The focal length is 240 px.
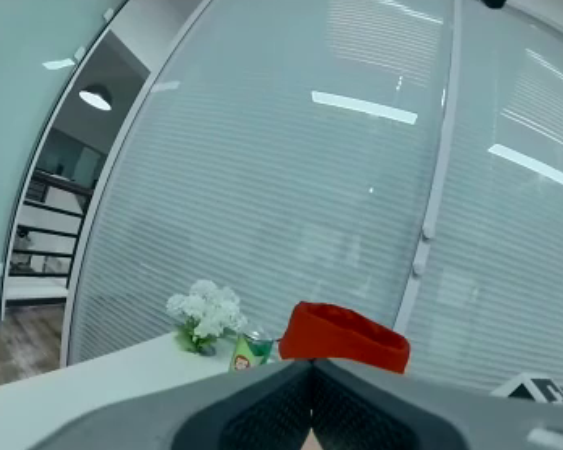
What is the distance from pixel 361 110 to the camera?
2.211 ft

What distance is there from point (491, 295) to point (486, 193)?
0.938 ft

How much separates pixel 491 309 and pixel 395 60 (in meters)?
0.826

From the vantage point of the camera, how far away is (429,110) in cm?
62.8

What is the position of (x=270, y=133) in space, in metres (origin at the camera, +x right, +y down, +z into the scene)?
(-0.035, -0.277, 0.723)

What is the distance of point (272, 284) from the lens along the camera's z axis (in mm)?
642

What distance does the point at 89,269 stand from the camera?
2.633 feet

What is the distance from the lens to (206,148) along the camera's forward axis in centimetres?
76.5

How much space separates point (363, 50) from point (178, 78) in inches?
26.91

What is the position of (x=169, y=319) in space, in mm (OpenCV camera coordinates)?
(-350, 284, 692)

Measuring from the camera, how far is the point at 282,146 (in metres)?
0.706

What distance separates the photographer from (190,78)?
0.845 metres

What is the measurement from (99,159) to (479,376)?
3.567 m

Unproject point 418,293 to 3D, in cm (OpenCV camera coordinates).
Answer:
(34.5, 17.3, 54.3)

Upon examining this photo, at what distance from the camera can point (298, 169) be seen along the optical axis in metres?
0.683

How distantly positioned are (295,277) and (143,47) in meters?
2.205

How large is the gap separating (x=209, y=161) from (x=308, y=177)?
317mm

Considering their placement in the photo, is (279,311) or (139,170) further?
(139,170)

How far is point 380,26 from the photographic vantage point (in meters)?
0.719

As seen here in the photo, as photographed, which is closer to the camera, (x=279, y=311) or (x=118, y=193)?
(x=279, y=311)
